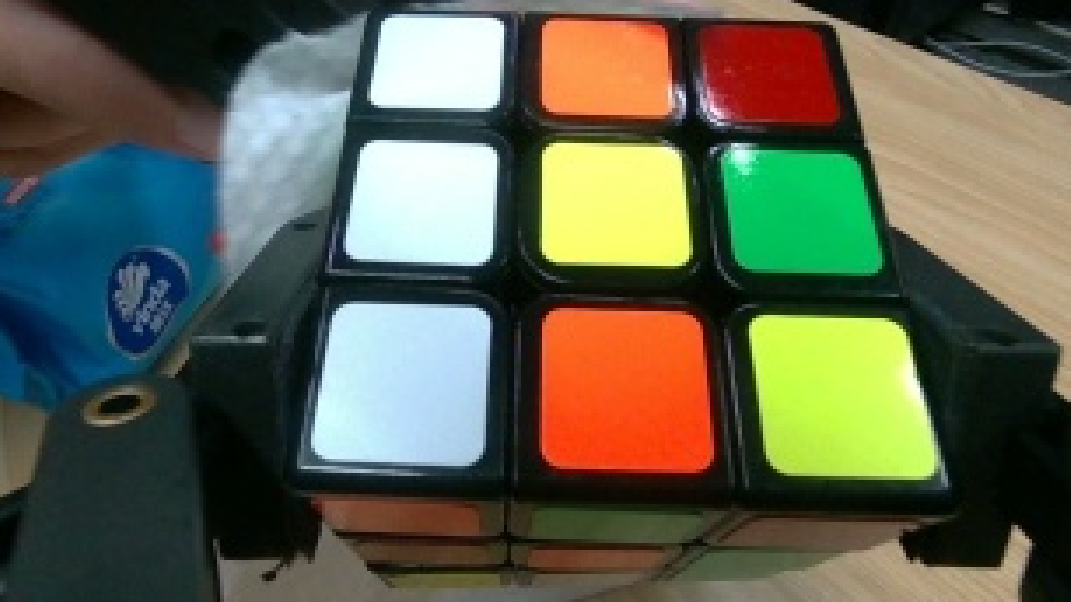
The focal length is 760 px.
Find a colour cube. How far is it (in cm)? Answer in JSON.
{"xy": [614, 404], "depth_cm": 7.1}
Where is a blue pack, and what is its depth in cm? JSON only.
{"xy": [26, 288], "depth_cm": 20.9}
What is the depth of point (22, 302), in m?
0.209
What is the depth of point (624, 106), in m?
0.088
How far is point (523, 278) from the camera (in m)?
0.078
